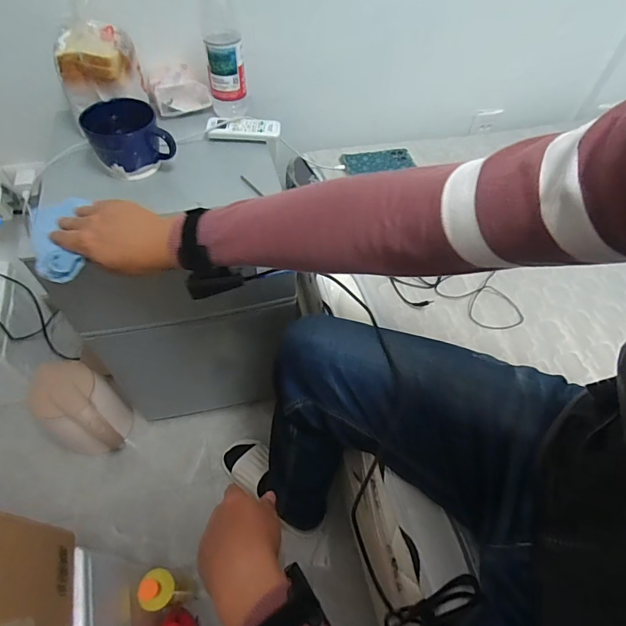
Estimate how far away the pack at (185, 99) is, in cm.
72.2
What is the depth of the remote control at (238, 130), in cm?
69.8
